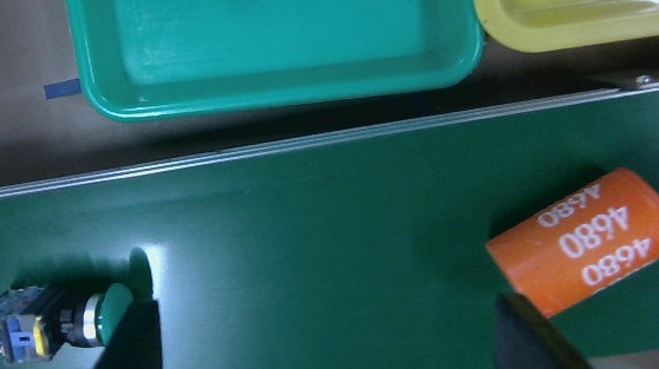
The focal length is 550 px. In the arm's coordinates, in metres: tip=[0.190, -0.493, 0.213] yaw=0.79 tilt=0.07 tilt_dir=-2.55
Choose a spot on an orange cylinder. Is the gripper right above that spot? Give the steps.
Orange cylinder: pixel (596, 236)
Going straight down, the gripper lands at: (322, 189)
Offset right in the image ~ 0.126 m
Offset up in the image ~ -0.012 m
Image right, in the arm's axes = (cos(yaw), sin(yaw)) = (cos(0.79), sin(0.79)) = (0.704, 0.710)
Image up, in the arm's axes = (-sin(yaw), cos(yaw)) = (-0.710, 0.704)
Move = offset right * image right + offset up * image up = 0.126 * (0.704, 0.710) + (-0.012) * (-0.710, 0.704) = (0.097, 0.081) m
Target = tip + move = (0.190, -0.493) + (0.097, 0.081) = (0.287, -0.412) m
Distance to move = sqrt(0.097**2 + 0.081**2) = 0.126 m
Lined up (within 0.02 m)? 0.126 >= 0.02, so no
